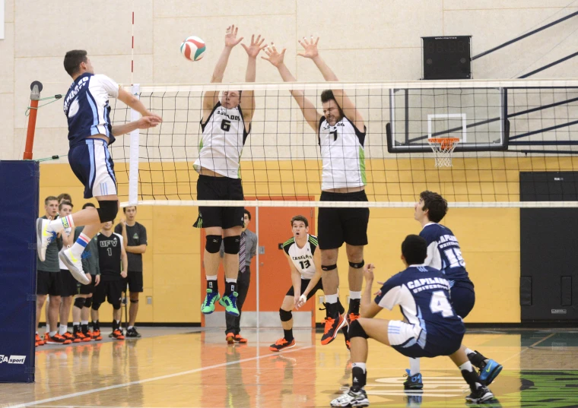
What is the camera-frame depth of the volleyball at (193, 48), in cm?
1620.3
